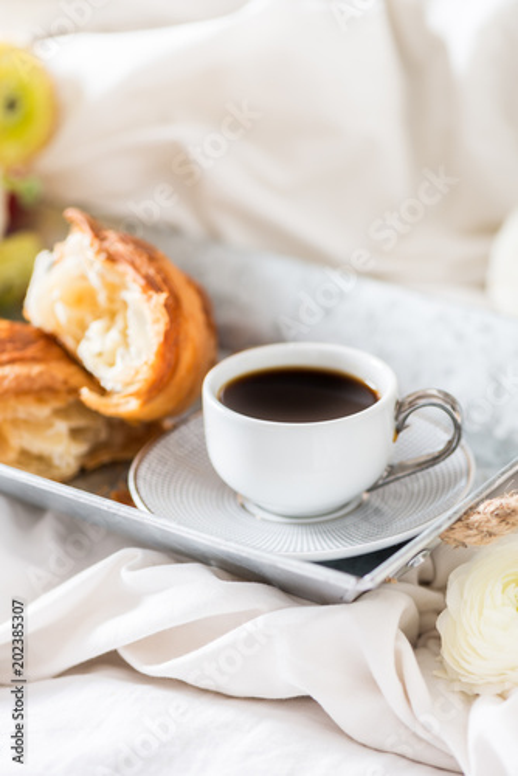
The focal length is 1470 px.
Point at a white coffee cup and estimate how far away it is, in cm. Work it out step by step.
Pixel: (315, 446)
Edge pixels: (207, 439), (458, 424)
Size in pixels = √((458 - 207)² + (439 - 424)²) = 251 px
Actual size ≈ 8.8 cm
Distance from the camera = focal length · actual size / size in pixels = 1470 · 8.8 / 251 = 51.5 cm
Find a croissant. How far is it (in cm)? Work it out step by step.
Pixel: (124, 320)
Edge pixels: (65, 211), (189, 404)
Size in pixels = √((189 - 65)² + (404 - 211)²) = 229 px
Actual size ≈ 8.9 cm
Distance from the camera = focal length · actual size / size in pixels = 1470 · 8.9 / 229 = 57.1 cm
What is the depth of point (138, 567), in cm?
51.7
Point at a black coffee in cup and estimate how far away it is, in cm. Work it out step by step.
Pixel: (296, 394)
Edge pixels: (219, 394), (377, 394)
Size in pixels = 377 - 219 = 158 px
Actual size ≈ 5.8 cm
Distance from the camera = focal length · actual size / size in pixels = 1470 · 5.8 / 158 = 54.0 cm
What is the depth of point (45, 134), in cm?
69.5
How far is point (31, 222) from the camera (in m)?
0.72
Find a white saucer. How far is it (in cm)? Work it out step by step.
Pixel: (321, 537)
Edge pixels: (132, 494), (458, 500)
Size in pixels = √((458 - 132)² + (500 - 494)²) = 326 px
Actual size ≈ 11.9 cm
Distance from the camera = focal length · actual size / size in pixels = 1470 · 11.9 / 326 = 53.7 cm
